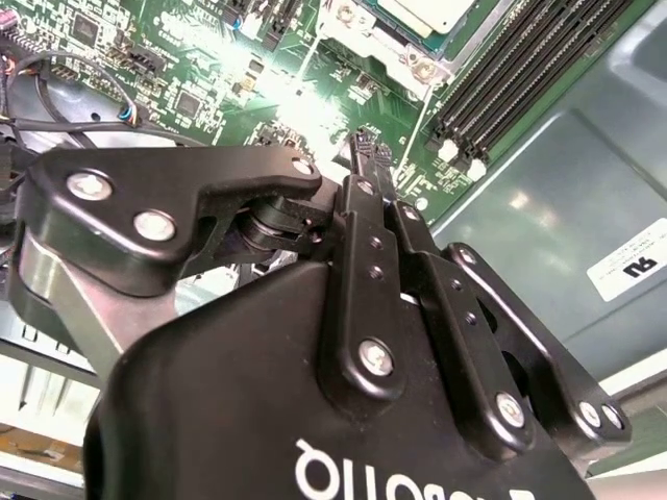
Input: Tell me the distance between the surface at (x=68, y=123) and the surface at (x=154, y=196). Reply in plain English.
Output: The distance is about 18.6 cm.
Input: camera to the surface at (x=68, y=123) distance pls
Reply in plain English.
Output: It's about 22.0 cm away.
Input: Is the surface at (x=603, y=119) farther from the camera than the surface at (x=304, y=192)? (yes/no)
Output: yes
Input: The surface at (x=486, y=302) or the surface at (x=565, y=225), which one's closer? Reply in plain English.
Output: The closer one is the surface at (x=486, y=302).
Input: Does the gap between the lens and the surface at (x=533, y=73) exceed 30 cm? (yes/no)
Output: no
Input: From this vantage point, how far off is the surface at (x=154, y=196)? Reply in plain English.
Output: 7.9 cm or so.
